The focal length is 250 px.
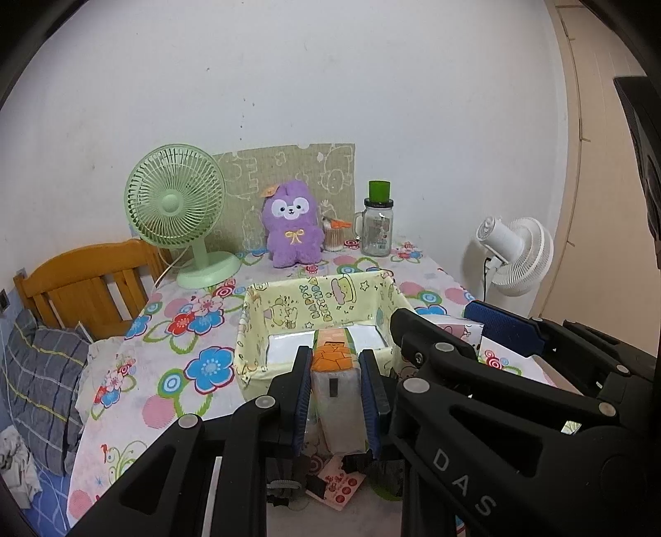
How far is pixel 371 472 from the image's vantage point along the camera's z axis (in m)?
0.193

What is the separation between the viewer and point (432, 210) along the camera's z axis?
755 millimetres

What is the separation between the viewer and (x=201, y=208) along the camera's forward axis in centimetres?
42.3

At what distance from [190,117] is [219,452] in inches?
28.57

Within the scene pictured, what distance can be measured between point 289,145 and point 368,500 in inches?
28.24

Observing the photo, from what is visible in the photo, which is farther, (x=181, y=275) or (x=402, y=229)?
(x=402, y=229)

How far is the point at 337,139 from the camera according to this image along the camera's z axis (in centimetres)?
59.7

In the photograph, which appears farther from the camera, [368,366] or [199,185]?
[199,185]

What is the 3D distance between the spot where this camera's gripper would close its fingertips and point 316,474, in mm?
168

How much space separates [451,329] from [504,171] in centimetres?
95.6

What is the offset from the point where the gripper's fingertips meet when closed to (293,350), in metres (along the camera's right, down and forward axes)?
(-0.056, 0.052, 0.218)

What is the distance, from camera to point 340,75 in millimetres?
500

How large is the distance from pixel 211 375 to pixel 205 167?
1.191 ft

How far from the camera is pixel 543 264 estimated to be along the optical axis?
22.77 inches

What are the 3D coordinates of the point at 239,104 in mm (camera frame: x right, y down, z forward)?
(-239, -471, 491)

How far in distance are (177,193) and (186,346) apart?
0.904ft

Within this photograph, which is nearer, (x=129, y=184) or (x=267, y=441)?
(x=267, y=441)

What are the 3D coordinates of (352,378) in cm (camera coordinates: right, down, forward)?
(0.8, 3.8, 10.2)

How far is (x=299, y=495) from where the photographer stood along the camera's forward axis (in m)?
0.184

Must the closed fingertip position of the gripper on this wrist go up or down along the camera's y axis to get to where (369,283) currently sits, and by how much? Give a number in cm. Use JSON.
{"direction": "up", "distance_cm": 4.2}

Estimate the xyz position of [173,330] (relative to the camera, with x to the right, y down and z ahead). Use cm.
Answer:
(-29.5, 7.7, 39.9)

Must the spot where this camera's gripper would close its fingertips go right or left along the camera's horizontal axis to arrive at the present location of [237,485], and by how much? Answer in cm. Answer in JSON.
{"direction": "left", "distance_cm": 2.1}

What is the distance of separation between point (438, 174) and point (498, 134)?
335mm

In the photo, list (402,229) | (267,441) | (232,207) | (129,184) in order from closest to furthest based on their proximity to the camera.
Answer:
(267,441) → (129,184) → (232,207) → (402,229)

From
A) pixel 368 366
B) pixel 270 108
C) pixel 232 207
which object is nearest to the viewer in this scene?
pixel 368 366

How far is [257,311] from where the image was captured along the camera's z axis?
1.079ft

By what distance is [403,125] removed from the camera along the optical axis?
0.602 meters
